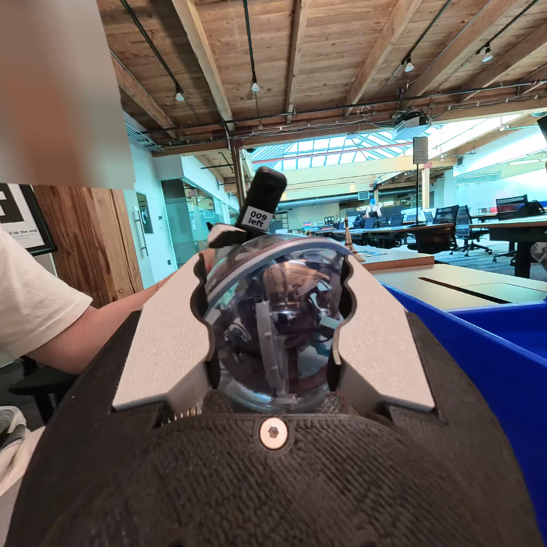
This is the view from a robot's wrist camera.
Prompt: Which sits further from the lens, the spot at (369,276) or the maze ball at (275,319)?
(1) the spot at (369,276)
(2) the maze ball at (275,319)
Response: (2) the maze ball at (275,319)

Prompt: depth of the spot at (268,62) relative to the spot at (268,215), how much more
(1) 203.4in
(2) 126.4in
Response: (2) 126.4in

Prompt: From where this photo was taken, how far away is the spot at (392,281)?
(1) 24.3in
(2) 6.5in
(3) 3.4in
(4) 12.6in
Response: (1) 24.3in

